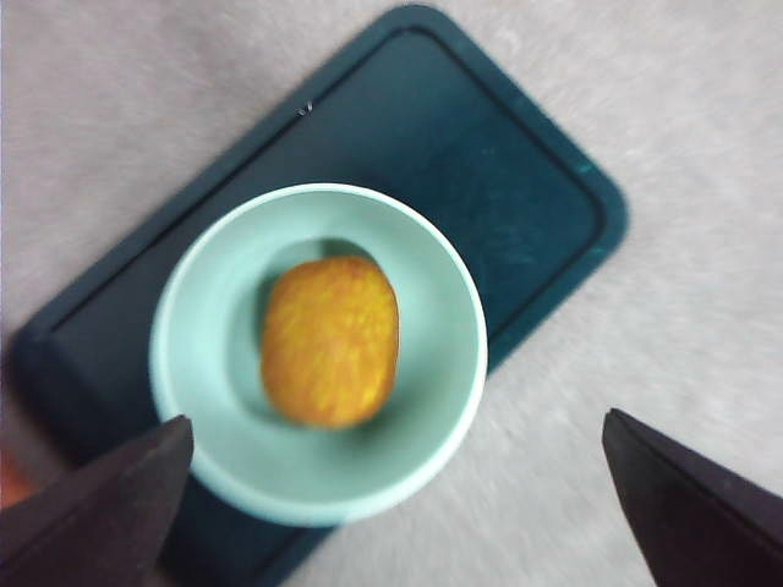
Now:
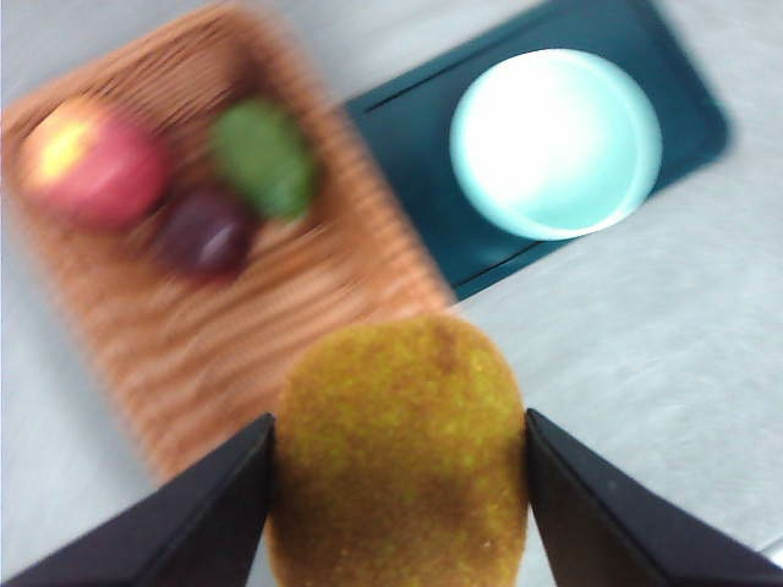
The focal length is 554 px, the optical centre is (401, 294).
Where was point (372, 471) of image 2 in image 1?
out of view
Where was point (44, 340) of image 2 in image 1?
out of view
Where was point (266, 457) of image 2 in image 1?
on the gripper
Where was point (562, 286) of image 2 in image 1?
[420, 506]
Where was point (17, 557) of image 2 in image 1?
out of view
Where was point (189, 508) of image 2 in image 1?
on the gripper
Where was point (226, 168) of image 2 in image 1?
out of view
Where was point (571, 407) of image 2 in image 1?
out of view
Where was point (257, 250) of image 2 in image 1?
out of view
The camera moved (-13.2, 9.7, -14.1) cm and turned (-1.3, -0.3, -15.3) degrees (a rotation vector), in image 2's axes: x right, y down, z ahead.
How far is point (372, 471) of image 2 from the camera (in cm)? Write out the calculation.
In image 1: out of view, so can't triangulate
Estimated depth ≈ 10.3 cm
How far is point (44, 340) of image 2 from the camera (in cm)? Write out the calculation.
In image 1: out of view, so can't triangulate
Estimated depth ≈ 38.5 cm
